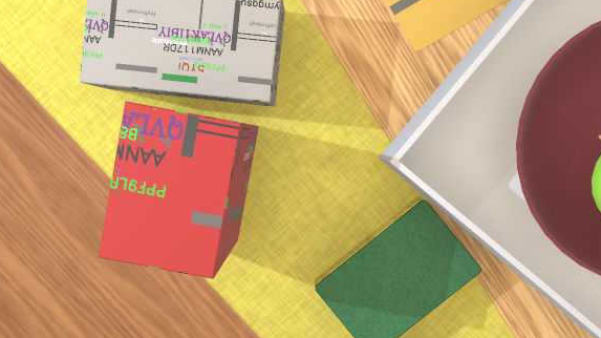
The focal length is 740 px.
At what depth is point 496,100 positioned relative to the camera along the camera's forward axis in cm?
55.4

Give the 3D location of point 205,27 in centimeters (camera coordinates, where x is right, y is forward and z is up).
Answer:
(-6.2, 47.9, 9.2)

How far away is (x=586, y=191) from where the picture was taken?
1.800ft

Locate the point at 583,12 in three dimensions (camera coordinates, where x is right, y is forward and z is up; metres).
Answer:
(0.210, 0.551, 0.116)

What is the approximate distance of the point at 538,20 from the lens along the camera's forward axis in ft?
1.810

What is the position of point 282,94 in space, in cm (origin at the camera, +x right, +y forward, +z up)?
(-1.4, 55.8, 5.6)

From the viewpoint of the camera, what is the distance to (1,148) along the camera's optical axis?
1.443m

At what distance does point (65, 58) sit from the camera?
558 mm

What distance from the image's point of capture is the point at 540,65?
55.3 cm

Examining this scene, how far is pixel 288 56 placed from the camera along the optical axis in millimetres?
557

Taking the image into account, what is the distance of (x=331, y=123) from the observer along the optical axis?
1.834ft

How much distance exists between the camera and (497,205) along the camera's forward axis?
0.558 m
